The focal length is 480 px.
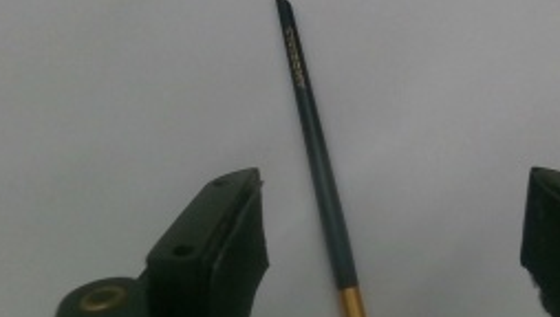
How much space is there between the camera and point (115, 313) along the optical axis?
0.07m

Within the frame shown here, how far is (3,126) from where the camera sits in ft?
0.57

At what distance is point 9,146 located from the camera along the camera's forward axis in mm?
172

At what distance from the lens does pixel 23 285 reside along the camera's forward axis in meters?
0.16

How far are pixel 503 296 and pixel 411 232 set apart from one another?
0.04 m

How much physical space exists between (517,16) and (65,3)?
6.70 inches

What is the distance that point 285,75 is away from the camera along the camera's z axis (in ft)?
0.58

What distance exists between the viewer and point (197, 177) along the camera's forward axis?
0.17 meters

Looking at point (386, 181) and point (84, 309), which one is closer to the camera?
point (84, 309)

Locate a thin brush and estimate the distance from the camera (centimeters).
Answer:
(322, 186), 16.9 centimeters

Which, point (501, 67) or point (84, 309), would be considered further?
point (501, 67)

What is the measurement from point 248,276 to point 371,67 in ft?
0.36

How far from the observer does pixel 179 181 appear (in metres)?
0.17

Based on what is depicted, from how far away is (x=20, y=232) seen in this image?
167 mm

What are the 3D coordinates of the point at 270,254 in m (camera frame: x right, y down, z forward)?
(-0.003, 0.033, 0.166)

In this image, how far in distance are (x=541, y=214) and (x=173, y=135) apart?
124 mm

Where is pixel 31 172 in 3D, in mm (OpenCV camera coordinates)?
(-80, 5, 170)

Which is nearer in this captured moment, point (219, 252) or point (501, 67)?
point (219, 252)
